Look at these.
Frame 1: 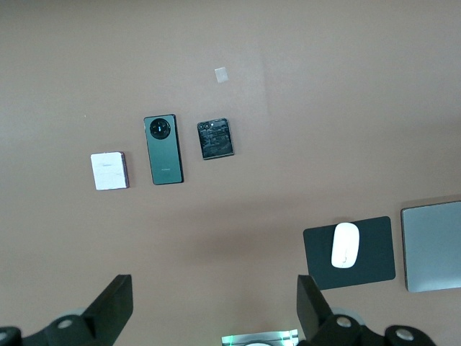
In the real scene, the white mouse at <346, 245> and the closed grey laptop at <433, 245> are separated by 8.2 inches, point to point.
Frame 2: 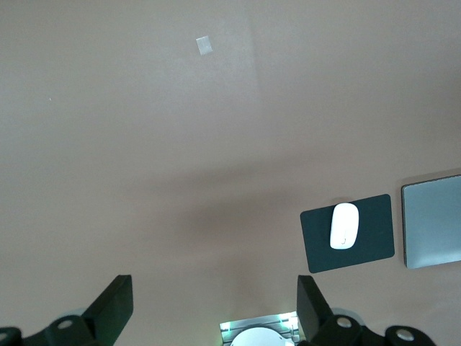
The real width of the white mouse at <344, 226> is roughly 2.4 inches.
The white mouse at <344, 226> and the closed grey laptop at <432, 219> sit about 8.2 inches from each other.
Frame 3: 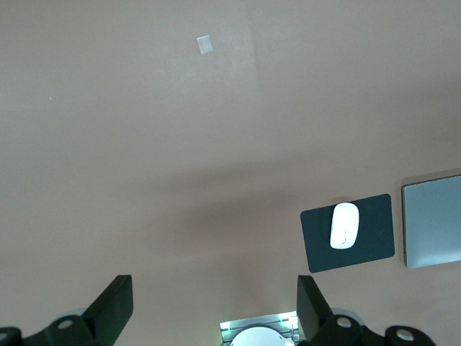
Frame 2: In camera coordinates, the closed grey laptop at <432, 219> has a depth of 24.8 inches.
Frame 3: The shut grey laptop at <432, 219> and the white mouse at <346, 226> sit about 8.0 inches from each other.
